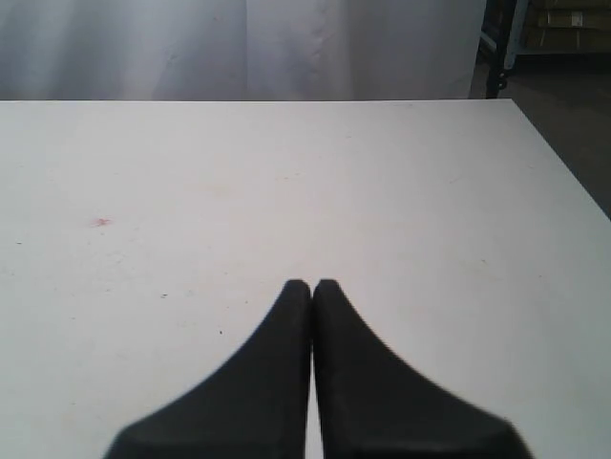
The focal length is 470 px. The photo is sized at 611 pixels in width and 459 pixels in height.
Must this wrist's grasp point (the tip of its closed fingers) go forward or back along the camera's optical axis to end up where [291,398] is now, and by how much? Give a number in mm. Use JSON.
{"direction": "back", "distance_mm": 55}

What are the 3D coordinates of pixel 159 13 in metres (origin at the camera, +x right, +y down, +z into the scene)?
(-0.236, -0.318, 0.774)

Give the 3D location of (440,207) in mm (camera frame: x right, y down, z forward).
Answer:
(131, -1, 453)

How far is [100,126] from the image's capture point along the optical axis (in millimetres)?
605

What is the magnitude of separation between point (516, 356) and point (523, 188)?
0.707 ft

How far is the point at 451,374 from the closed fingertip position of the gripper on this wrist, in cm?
21.9

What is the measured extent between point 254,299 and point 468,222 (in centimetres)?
21.1

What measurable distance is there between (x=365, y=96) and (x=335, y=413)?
84.2cm

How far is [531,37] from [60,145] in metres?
2.631

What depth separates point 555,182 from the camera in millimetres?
486

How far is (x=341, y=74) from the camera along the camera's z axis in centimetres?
80.5

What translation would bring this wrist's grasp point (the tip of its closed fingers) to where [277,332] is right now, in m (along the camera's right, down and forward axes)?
(-0.007, -0.011, -0.032)

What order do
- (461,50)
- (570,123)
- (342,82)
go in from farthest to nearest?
(570,123)
(461,50)
(342,82)

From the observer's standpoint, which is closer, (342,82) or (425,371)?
(425,371)

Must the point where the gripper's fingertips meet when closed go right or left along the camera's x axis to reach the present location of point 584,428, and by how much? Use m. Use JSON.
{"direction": "right", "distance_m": 0.160}

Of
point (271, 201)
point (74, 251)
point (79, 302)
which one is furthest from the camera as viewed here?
point (271, 201)

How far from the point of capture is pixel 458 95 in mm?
954

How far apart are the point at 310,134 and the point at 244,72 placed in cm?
29.3

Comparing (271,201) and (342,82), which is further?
(342,82)

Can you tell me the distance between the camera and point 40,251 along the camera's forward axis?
40.8 centimetres

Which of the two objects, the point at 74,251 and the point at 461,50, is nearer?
the point at 74,251

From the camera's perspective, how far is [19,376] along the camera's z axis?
0.308m

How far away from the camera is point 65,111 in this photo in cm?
64.4

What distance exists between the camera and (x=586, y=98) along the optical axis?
7.676ft

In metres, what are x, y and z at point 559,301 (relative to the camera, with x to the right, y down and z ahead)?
(0.190, 0.069, 0.354)

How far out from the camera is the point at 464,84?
3.104 ft

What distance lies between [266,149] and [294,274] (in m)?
0.215
